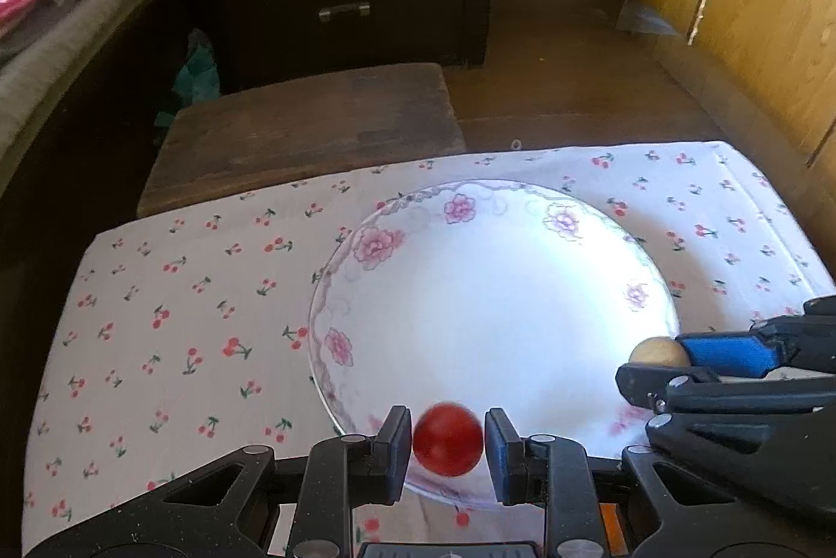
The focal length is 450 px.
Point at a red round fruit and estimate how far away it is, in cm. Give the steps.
Pixel: (448, 448)
Opposite edges: (448, 403), (448, 477)
Apparent span = 477 - 403 = 74 px
Real span ≈ 2.5 cm
Distance = focal length · real span / apparent span = 450 · 2.5 / 74 = 15.2 cm
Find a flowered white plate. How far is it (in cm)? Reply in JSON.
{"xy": [494, 294], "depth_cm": 25.4}
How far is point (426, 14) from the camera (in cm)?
71.7
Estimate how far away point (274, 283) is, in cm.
26.7
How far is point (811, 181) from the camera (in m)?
0.57
